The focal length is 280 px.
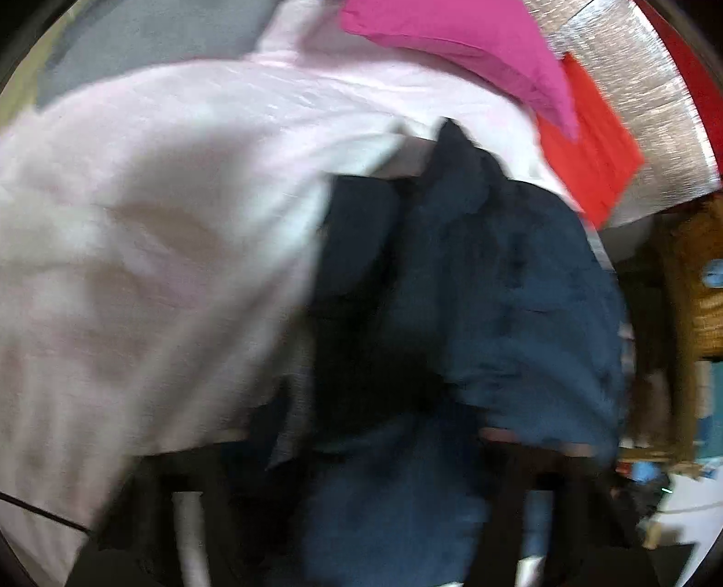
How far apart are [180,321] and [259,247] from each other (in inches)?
2.06

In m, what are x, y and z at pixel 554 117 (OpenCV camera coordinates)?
(0.251, -0.236, 0.251)

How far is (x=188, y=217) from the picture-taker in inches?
4.82

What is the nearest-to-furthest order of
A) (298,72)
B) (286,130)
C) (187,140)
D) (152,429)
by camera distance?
1. (152,429)
2. (187,140)
3. (286,130)
4. (298,72)

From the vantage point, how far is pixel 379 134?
0.642 feet

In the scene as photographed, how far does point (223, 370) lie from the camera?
0.108 metres

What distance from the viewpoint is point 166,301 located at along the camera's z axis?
10.7cm

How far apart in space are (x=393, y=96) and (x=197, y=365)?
0.308 meters

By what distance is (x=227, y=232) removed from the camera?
0.129 metres

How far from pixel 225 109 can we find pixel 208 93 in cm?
2.9

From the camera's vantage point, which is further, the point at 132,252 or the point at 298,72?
the point at 298,72

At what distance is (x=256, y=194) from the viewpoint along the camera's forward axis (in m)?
0.141

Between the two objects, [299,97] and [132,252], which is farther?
[299,97]

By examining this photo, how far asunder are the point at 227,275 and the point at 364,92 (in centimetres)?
23.6

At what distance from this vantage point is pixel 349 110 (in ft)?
0.656

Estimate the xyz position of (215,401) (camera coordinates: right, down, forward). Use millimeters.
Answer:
(-62, 45, 102)

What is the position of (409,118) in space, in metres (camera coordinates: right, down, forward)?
(0.047, -0.173, 0.237)

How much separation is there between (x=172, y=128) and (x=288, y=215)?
0.110 m

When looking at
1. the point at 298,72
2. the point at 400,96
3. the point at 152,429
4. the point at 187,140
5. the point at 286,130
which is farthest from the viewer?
the point at 400,96

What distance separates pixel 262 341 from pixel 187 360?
0.036 meters

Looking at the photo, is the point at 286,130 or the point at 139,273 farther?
the point at 286,130

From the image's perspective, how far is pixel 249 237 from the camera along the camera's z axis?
13.2 cm

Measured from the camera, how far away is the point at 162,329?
10.3 centimetres
